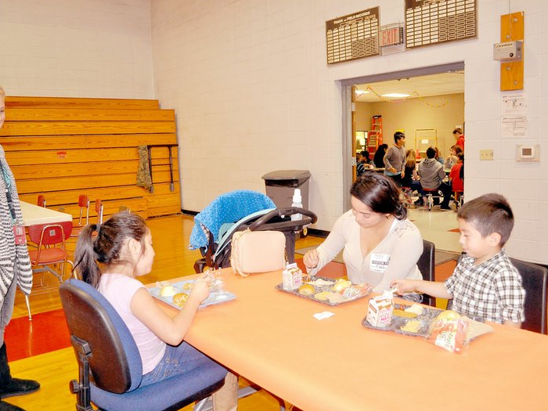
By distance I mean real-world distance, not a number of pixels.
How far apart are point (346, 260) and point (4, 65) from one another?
8.82 metres

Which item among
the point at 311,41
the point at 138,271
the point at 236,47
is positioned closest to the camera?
the point at 138,271

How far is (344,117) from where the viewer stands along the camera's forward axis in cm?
691

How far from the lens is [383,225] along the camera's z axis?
100.0 inches

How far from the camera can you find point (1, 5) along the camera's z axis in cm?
901

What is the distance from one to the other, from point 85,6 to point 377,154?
7.19 meters

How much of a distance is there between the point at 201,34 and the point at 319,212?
166 inches

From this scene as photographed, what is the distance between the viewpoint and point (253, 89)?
8.10 m

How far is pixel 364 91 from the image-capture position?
47.4 feet

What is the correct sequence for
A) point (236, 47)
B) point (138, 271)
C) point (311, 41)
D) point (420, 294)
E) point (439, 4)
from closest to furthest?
point (138, 271)
point (420, 294)
point (439, 4)
point (311, 41)
point (236, 47)

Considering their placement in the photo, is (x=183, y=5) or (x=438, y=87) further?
(x=438, y=87)

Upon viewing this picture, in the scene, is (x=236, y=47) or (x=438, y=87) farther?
(x=438, y=87)

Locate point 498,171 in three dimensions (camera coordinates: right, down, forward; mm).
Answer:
(2309, -347, 5220)

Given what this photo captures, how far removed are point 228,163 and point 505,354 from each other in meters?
7.68

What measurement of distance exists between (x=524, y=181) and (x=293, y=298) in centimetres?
385

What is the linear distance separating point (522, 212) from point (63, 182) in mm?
7318

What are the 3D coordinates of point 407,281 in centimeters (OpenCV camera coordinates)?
(55, 31, 209)

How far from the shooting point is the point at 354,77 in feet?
21.8

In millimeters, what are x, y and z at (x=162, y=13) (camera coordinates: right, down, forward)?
(-2291, -3937, 10260)

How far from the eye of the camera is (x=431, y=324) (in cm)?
169

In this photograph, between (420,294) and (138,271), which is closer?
(138,271)

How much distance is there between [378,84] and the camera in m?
13.1

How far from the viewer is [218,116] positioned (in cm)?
898
